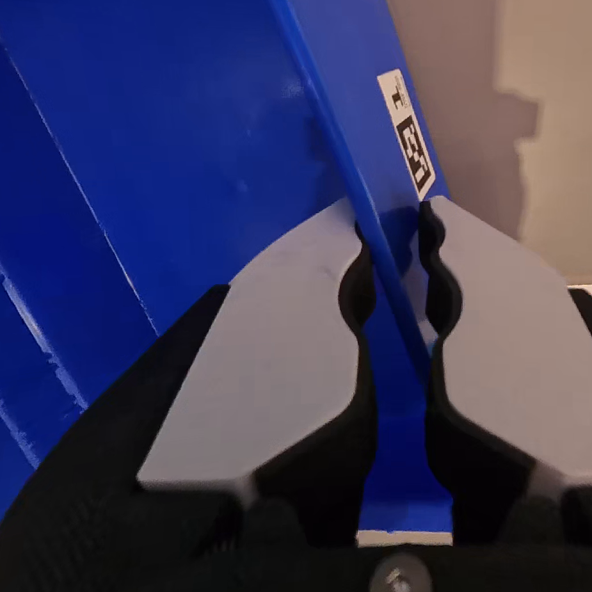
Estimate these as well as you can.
I'd like the distance from the camera to the spot at pixel (101, 477). (in metres) No need to be exact.
=> 0.07 m.
How distant is the spot at pixel (500, 169) from the spot at pixel (278, 519) in metres? No need to be exact.
=> 0.20 m.
Report the depth value at the spot at pixel (406, 539). (in metres) No need to be exact.
=> 0.30 m.
Kindly provide the distance between the spot at pixel (457, 295) and the spot at pixel (101, 477). (in metres) No need to be exact.
=> 0.06 m.
How far back from the lens is the spot at pixel (500, 169) in metres? No need to be exact.
=> 0.22 m.
what depth is the spot at pixel (544, 501) at
(in metres) No need to be exact.
=> 0.06 m.
Seen from the camera, which is farther off, the spot at pixel (457, 295) or the spot at pixel (20, 463)?
=> The spot at pixel (20, 463).
